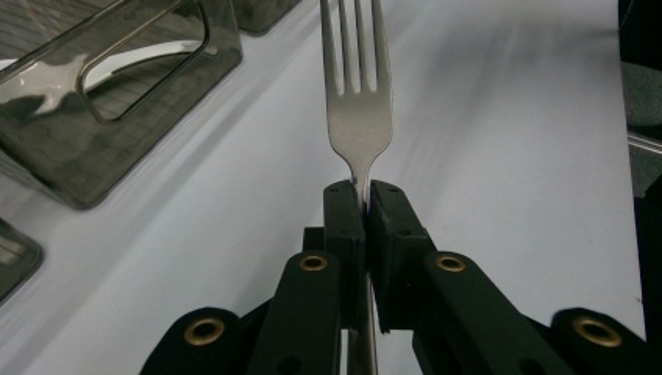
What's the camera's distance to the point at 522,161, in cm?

20.5 cm

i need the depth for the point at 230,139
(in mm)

207 mm

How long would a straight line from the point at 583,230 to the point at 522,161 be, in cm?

5.0 cm

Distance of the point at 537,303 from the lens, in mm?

156 mm

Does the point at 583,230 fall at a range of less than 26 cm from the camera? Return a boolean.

true

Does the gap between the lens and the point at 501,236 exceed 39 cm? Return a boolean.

false

